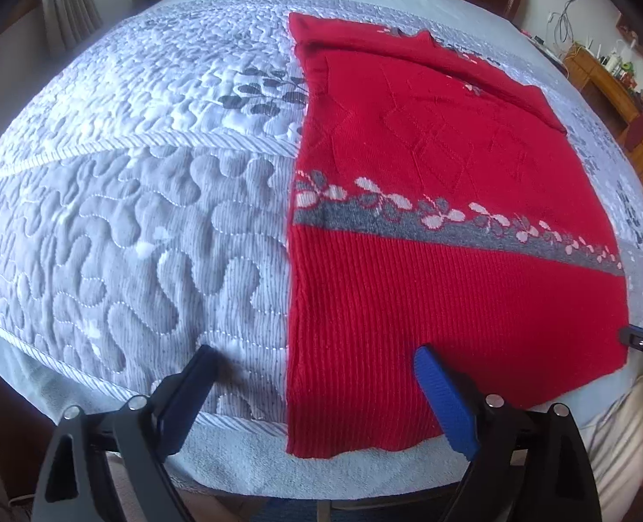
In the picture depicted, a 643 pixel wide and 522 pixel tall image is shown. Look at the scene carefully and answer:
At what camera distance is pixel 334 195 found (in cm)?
13.5

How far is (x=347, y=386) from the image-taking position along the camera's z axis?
10.4 cm

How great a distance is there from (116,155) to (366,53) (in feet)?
0.954

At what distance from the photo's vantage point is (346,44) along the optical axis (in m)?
0.248

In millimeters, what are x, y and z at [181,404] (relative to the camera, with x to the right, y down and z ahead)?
(-46, 47, 70)

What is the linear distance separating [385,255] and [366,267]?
0.50 inches

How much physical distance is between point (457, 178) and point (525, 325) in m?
0.106

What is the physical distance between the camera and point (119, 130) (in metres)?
0.146

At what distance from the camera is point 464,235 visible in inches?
5.53

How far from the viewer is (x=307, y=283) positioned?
0.114m

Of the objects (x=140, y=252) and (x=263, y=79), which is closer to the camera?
(x=140, y=252)

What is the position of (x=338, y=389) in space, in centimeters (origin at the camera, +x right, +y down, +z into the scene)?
(0.7, 5.4, 10.3)

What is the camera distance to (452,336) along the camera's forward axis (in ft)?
0.382

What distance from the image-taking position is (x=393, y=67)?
23.7 cm

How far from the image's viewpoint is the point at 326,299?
0.113 metres

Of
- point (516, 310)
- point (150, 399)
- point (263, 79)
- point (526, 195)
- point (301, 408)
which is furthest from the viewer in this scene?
point (263, 79)

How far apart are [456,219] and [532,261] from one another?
0.231 ft

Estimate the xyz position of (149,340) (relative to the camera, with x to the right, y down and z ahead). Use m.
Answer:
(-0.080, 0.036, 0.101)

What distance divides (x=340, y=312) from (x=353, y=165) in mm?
86

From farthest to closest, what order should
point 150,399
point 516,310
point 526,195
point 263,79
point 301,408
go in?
point 263,79 > point 526,195 > point 516,310 > point 301,408 > point 150,399

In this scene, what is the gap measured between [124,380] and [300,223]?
11.9 centimetres

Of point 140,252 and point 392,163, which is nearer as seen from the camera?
point 140,252
